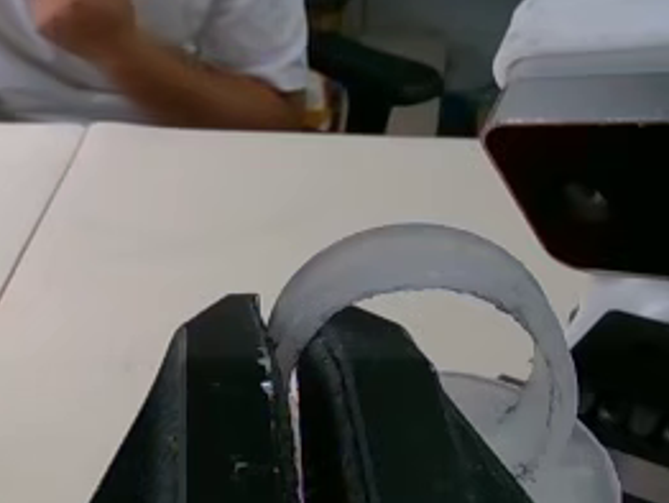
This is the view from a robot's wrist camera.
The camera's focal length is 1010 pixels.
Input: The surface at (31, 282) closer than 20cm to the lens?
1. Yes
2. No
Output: 2
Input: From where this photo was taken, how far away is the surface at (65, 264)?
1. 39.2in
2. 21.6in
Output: 2
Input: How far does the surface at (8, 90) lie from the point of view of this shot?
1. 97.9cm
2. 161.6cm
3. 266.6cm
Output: 1
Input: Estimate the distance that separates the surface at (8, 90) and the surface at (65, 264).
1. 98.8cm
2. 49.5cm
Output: 2
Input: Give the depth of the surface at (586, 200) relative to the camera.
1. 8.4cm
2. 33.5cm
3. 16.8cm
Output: 3
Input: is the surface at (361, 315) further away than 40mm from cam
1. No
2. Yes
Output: 2
